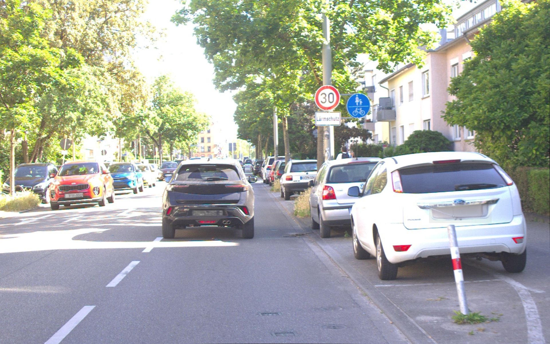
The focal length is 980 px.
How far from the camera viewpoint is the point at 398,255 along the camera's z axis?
11.3 meters

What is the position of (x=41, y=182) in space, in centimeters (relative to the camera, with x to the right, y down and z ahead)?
(-915, 56, 3867)

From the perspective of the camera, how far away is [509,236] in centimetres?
1105

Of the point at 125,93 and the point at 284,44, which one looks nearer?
the point at 284,44

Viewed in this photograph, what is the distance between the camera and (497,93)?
20125 mm

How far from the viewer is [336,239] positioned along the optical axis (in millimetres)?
18213

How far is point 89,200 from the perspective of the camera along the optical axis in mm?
33531

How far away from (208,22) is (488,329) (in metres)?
16.5

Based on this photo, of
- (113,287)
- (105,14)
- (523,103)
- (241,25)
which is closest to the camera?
(113,287)

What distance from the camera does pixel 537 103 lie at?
19972 millimetres

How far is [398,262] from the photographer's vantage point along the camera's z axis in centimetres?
1138

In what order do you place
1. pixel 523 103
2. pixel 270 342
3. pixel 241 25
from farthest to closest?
1. pixel 241 25
2. pixel 523 103
3. pixel 270 342

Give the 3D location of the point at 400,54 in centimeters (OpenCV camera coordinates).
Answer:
(322, -285, 2478)

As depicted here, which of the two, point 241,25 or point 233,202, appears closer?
point 233,202

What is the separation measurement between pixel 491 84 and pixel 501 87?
213 mm

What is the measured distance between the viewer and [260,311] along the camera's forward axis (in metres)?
9.89

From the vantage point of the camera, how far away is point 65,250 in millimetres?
16524

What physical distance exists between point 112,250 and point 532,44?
10.5 m

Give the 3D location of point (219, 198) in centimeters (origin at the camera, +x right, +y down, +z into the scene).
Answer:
(-97, 55, 1787)

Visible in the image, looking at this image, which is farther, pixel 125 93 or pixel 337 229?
pixel 125 93

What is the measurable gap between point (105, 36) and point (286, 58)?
109ft

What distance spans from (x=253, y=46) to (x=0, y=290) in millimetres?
14140

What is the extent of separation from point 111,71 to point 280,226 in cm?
3945
